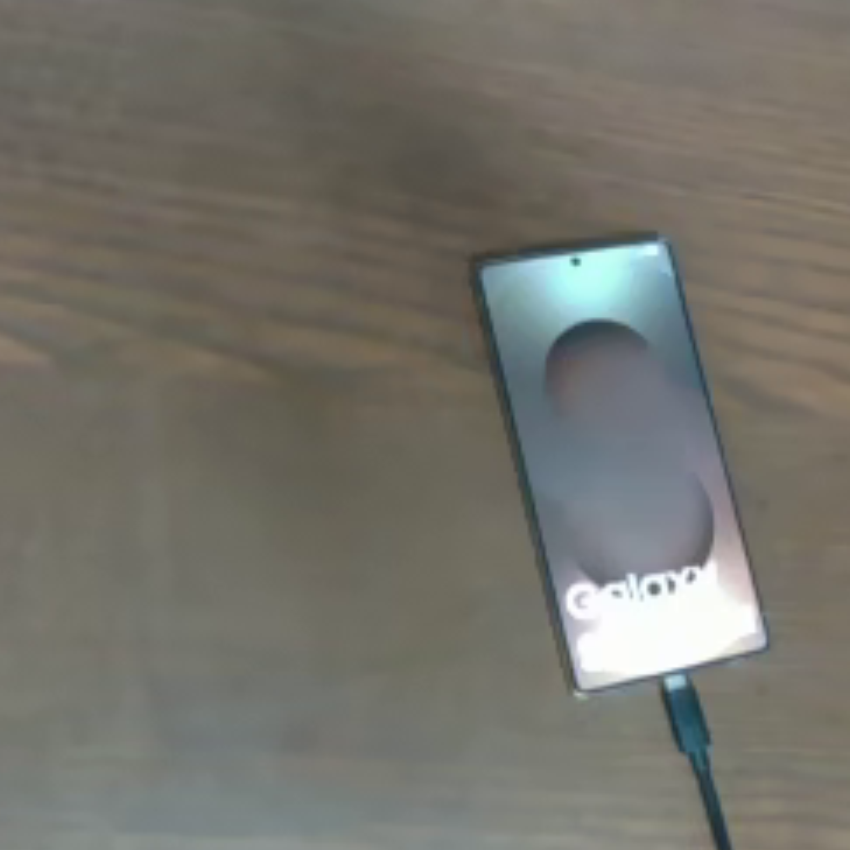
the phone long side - 0.16 metres.
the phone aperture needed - 0.07 metres.
